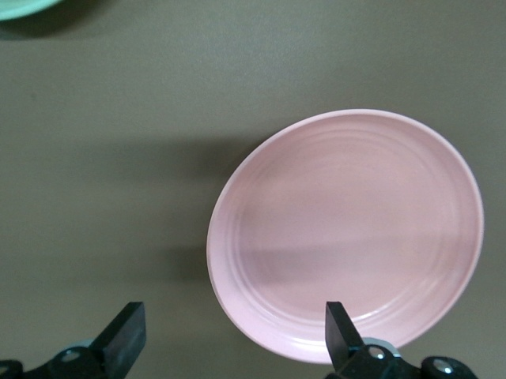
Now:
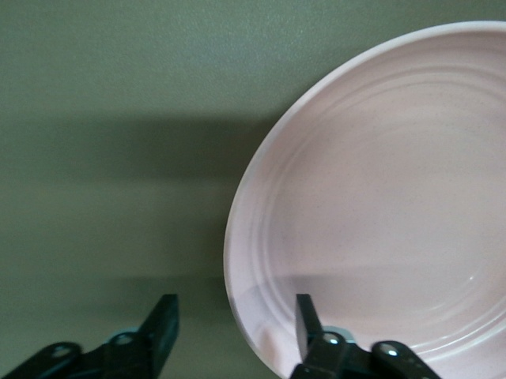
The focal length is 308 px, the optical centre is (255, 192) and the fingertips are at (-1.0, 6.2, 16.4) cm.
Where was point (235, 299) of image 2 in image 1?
[213, 270]
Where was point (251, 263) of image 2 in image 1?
[224, 244]
